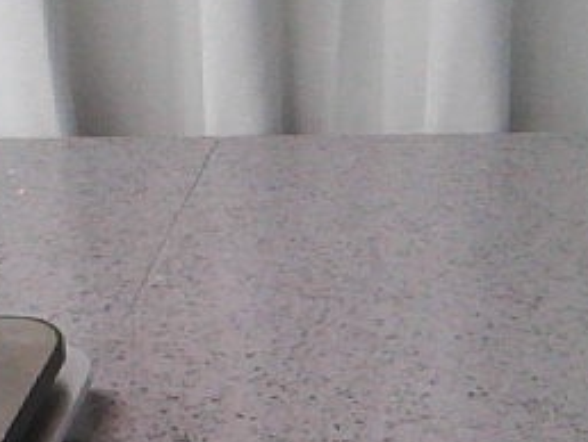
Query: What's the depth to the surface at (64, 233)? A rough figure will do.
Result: 55 cm
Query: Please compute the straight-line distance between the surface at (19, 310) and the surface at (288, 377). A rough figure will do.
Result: 13 cm
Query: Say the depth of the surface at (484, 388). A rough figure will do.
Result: 41 cm
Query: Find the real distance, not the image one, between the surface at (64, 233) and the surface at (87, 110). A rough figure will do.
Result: 18 cm
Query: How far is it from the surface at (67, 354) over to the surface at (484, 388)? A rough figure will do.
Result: 15 cm
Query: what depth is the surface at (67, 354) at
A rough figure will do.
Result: 41 cm
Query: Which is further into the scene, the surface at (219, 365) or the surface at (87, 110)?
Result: The surface at (87, 110)
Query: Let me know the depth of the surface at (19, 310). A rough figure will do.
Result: 47 cm
